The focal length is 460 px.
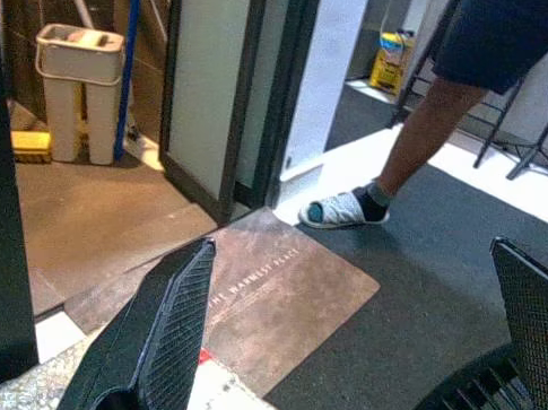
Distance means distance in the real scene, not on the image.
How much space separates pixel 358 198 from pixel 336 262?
21.6 centimetres

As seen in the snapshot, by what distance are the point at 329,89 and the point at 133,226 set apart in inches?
23.30

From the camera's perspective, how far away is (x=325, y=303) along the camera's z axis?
0.968 meters

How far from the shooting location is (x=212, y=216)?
115.1 centimetres

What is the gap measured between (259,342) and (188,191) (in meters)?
0.497

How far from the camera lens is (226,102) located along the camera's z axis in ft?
3.359

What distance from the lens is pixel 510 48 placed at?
33.47 inches

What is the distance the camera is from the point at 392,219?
1290 mm

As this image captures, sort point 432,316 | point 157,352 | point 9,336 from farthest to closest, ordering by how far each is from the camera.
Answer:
point 432,316 > point 9,336 > point 157,352

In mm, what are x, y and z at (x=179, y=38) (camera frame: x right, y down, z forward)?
(-225, -397, 1087)

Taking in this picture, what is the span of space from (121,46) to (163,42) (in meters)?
0.126

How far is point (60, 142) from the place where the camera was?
4.075 feet

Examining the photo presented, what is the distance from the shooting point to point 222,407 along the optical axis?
1.604ft

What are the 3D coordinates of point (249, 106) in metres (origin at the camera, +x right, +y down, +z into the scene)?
(-0.057, -0.231, 1.066)

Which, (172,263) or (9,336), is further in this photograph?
(9,336)

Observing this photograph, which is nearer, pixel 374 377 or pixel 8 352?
pixel 8 352

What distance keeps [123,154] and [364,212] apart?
713 mm

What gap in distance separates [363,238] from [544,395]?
1119mm

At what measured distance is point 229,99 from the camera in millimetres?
1014

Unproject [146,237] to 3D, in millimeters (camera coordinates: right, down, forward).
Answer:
(-286, 73, 1049)

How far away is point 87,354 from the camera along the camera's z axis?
7.7 cm

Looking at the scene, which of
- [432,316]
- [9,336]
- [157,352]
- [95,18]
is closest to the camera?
[157,352]
